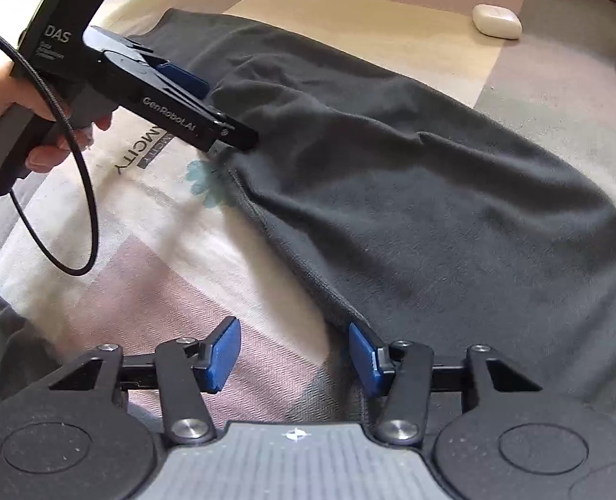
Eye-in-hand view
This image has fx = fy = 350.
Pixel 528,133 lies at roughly 20.5 centimeters from the camera.
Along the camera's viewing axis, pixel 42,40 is 12.2 centimeters out.
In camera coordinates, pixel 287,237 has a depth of 20.2 centimeters.
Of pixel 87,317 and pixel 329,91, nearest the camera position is pixel 87,317.
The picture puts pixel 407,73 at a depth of 25.7 centimeters.
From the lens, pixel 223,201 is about 23.6 centimeters away.
